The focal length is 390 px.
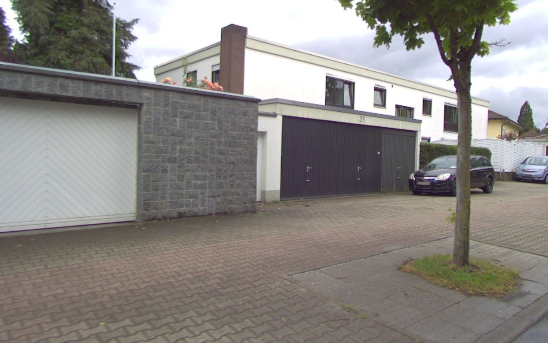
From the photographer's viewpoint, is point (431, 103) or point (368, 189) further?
point (431, 103)

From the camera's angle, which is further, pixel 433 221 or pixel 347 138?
pixel 347 138

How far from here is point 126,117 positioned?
7024mm

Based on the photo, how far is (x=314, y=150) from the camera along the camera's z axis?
1279cm

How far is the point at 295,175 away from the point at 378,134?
445cm

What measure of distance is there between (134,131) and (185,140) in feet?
2.93

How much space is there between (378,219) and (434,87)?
23551 mm

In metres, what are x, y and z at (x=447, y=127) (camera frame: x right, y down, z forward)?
(13.67, -3.31, 30.38)

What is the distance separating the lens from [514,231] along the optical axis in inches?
299

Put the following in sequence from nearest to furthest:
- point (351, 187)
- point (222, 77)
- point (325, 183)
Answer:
1. point (325, 183)
2. point (351, 187)
3. point (222, 77)

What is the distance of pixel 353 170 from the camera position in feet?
45.8

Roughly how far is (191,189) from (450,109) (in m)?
27.8

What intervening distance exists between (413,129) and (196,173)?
11.5 metres

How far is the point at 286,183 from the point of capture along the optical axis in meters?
12.0

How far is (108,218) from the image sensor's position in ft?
22.8

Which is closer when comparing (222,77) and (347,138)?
(347,138)

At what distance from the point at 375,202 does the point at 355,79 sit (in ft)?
44.2

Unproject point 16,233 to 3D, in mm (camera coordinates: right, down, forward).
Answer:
(-3846, 886, 6062)

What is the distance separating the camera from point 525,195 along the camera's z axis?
47.4ft

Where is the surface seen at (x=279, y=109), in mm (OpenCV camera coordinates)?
(153, -1761, 11630)

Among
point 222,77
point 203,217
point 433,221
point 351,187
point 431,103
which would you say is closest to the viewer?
point 203,217

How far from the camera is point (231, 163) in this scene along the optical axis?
802cm

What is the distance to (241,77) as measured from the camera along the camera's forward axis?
59.1 ft
